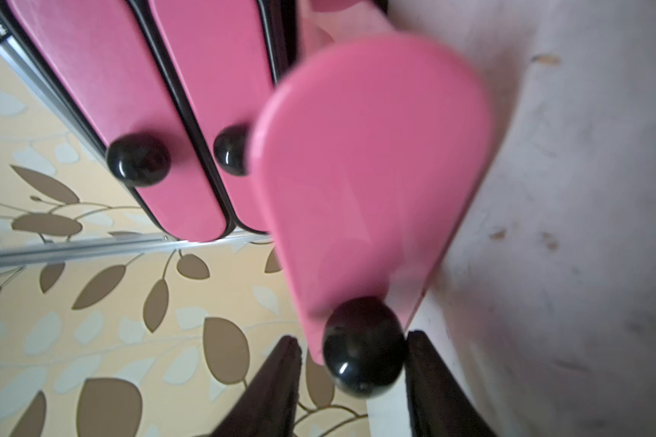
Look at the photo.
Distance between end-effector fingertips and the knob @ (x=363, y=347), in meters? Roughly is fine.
0.02
